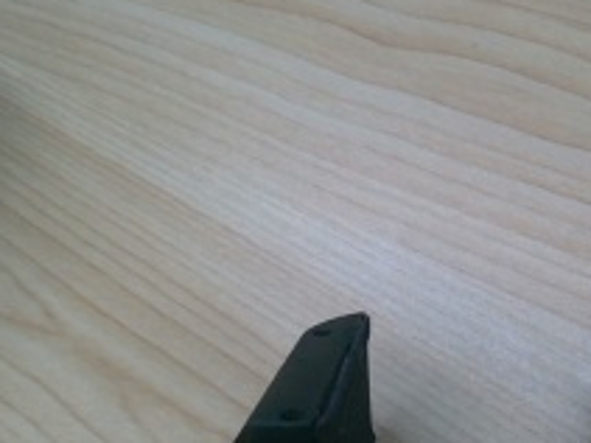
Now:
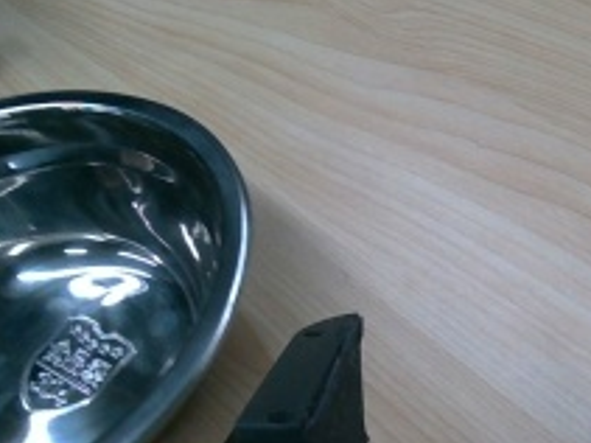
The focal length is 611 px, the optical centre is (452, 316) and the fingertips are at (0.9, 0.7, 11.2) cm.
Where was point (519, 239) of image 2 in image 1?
[240, 50]
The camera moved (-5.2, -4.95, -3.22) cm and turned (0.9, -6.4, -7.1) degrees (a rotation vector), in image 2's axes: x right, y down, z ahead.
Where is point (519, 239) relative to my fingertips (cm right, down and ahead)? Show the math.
Match in image 1: (240, 50)
Lens distortion: small
With the camera's turn undone = (240, 50) rotated by (-0.9, 6.4, 7.1) degrees = (347, 50)
Shift in y = 50 - 239 = -189 px
Pixels from centre = 50 - 316 = -266 px
Depth = (focal length · move down - pixels from centre · move ahead) / shift = (611 · (-4.95) - (-266) · (-3.22)) / (-189) = (-3024.45 - 856.52) / (-189) = -3880.97 / (-189) = 20.5 cm
Right of the camera = (x - centre x) · depth / focal length = (519 - 452) · 20.5 / 611 = 2.2 cm
Down from the camera = (y - centre y) · depth / focal length = (239 - 316) · 20.5 / 611 = -2.6 cm
Offset = (right, down, depth) - fingertips = (2.2, -2.6, 20.5) - (0.9, 0.7, 11.2) = (1.3, -3.3, 9.3) cm
Would the fingertips close on that exact spot? no
